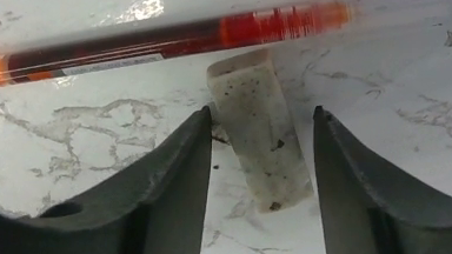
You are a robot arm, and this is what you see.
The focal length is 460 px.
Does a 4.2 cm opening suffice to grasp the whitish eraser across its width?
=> Yes
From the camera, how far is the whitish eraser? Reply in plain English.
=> 14 cm, roughly.
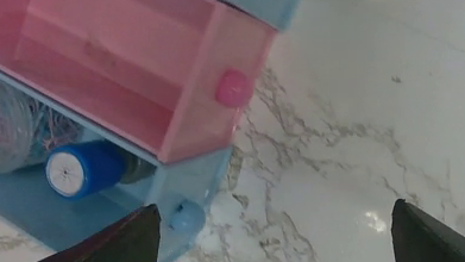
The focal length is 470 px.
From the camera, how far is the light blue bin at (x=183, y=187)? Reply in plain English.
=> 23 cm, roughly.
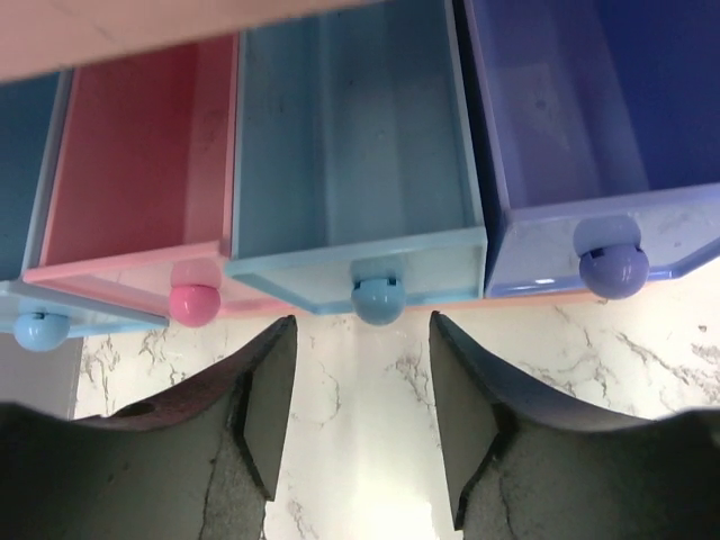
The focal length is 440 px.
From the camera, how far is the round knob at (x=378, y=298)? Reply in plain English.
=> 14 cm, roughly.
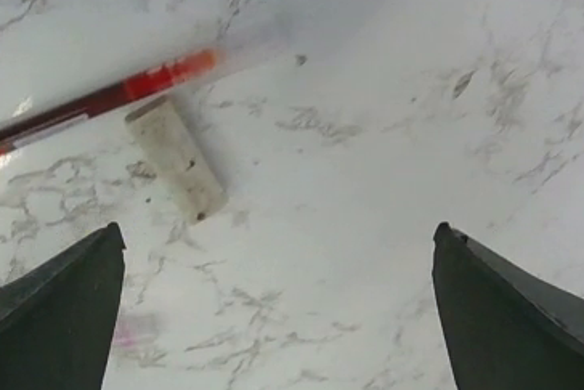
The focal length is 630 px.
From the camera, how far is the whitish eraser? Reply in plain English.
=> 25 cm, roughly.
